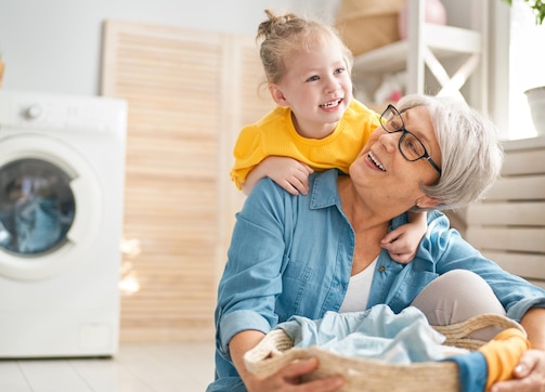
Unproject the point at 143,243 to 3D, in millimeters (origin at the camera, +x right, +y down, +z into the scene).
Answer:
(-612, 224, 3426)

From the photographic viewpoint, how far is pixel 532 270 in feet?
8.06

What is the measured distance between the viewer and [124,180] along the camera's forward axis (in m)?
3.12

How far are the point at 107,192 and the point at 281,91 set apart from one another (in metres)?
1.48

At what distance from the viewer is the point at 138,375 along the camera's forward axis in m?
2.62

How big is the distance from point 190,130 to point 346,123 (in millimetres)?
1981

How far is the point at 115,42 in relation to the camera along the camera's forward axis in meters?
3.43

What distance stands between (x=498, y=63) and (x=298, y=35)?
1715mm

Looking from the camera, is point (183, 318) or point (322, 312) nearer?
point (322, 312)

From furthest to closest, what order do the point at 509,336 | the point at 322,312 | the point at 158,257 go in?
the point at 158,257 > the point at 322,312 > the point at 509,336

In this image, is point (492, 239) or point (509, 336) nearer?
point (509, 336)

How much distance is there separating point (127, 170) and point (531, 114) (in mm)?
1822

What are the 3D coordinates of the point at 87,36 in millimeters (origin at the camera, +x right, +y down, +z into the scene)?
(-880, -759, 3444)

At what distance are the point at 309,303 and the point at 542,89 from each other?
1498 mm

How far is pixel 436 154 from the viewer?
4.52ft

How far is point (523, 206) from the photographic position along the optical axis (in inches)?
99.4

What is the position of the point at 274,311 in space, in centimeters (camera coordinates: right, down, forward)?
(0, 23, 141)

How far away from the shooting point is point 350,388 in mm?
987

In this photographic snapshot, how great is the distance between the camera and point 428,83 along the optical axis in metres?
3.36

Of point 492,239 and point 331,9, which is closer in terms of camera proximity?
point 492,239

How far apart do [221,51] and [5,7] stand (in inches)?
40.1

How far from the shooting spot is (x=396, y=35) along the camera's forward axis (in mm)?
3395

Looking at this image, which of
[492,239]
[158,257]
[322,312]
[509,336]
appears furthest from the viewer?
[158,257]
